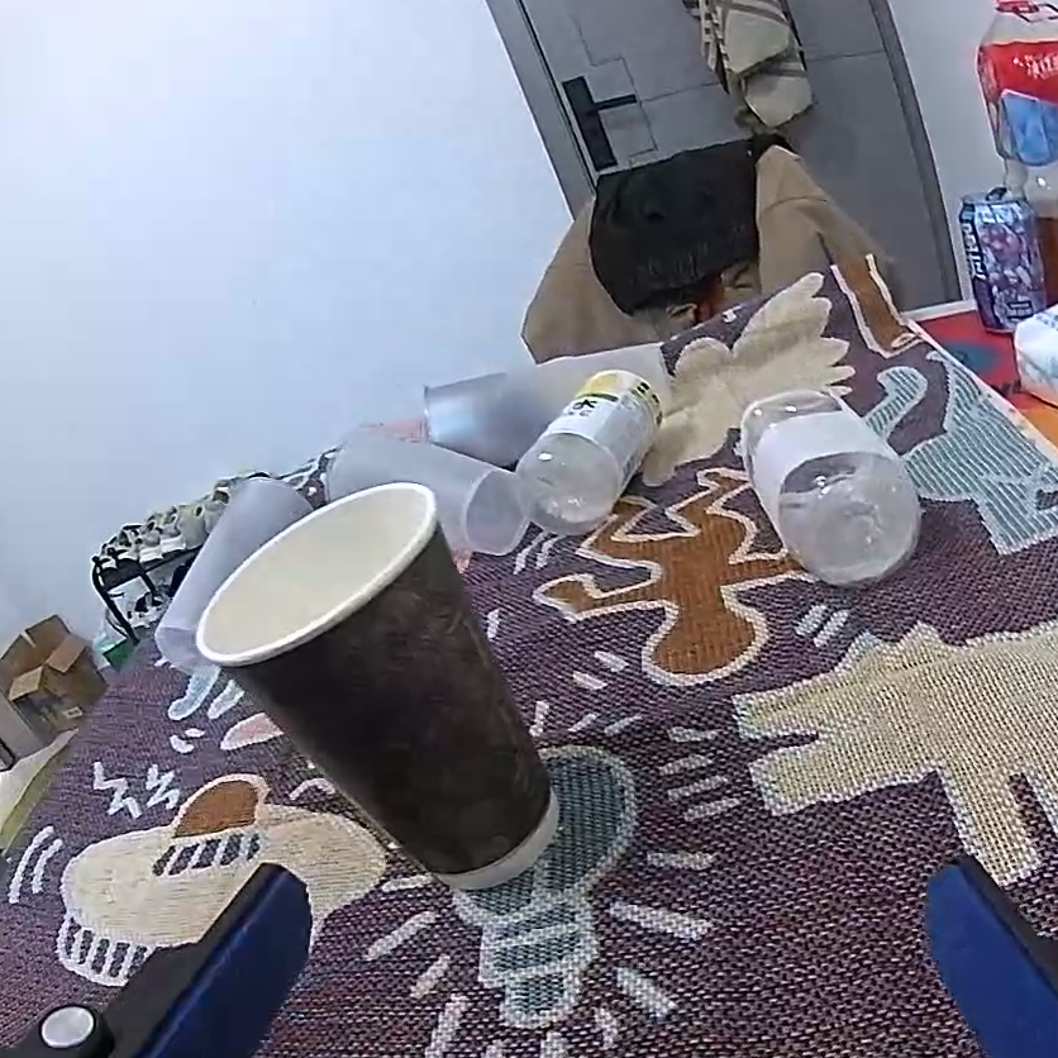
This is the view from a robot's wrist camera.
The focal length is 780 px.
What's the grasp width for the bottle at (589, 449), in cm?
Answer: 6.0 cm
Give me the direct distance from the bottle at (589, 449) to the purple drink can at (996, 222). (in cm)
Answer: 36.8 cm
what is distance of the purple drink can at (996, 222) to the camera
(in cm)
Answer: 47.7 cm
